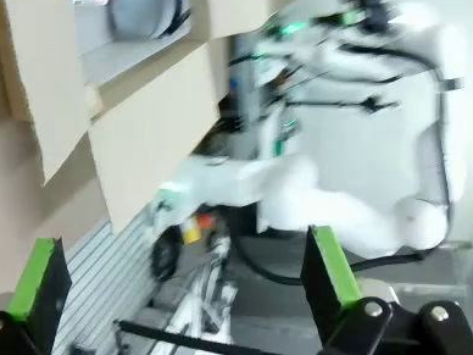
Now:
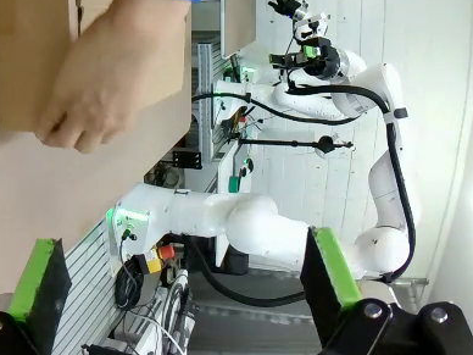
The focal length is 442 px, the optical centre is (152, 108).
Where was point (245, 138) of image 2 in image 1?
[289, 100]
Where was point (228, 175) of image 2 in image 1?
[270, 139]
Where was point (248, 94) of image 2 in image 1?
[291, 54]
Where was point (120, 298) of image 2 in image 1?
[157, 269]
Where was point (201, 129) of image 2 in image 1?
[242, 93]
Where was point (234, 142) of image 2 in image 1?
[277, 104]
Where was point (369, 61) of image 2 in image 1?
[418, 22]
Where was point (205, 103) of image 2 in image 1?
[245, 66]
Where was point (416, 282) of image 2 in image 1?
[460, 246]
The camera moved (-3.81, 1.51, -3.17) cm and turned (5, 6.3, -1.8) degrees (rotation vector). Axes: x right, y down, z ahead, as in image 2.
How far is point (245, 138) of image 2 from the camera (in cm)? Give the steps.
In image 1: (289, 100)
Lens distortion: small
With the camera's turn undone = (289, 100) rotated by (-5, -6.3, 1.8) degrees = (237, 142)
Shift in x = 237 - 245 = -8 px, too small to triangulate
Depth ≈ 251.7 cm
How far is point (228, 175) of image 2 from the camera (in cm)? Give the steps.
In image 1: (270, 139)
Lens distortion: small
With the camera's turn undone = (270, 139) rotated by (-5, -6.3, 1.8) degrees = (219, 180)
Shift in x = 219 - 228 = -9 px, too small to triangulate
Depth ≈ 228.1 cm
